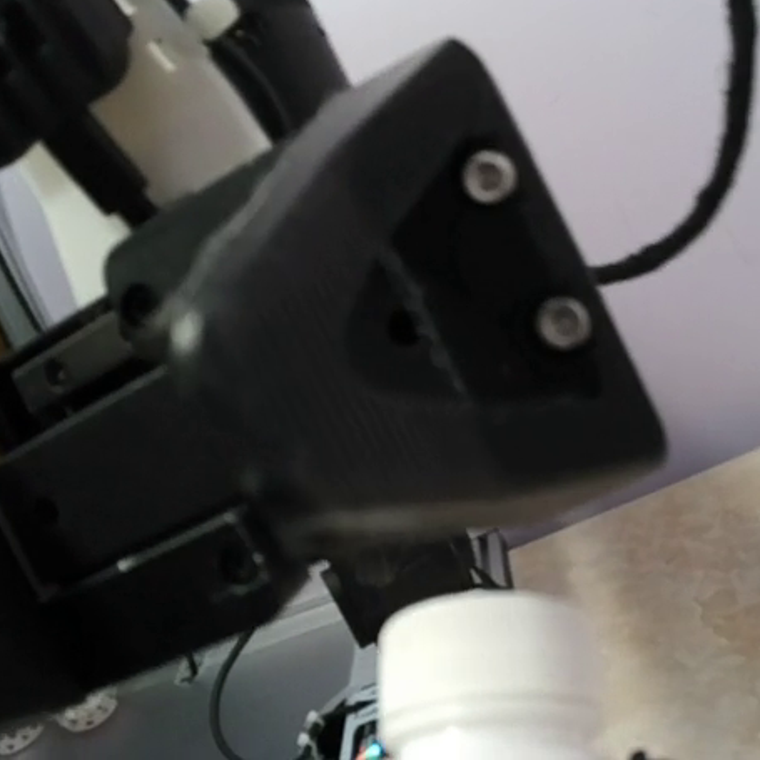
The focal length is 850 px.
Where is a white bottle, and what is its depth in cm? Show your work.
Position in the image: (486, 675)
Edges: (380, 675), (597, 675)
Apparent size = 597 - 380 = 217 px
True size ~ 2.3 cm
Depth = focal length * true size / apparent size = 850 * 2.3 / 217 = 9.0 cm
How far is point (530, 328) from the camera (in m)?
0.107
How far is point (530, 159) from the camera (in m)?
0.108
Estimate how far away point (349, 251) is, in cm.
7.1
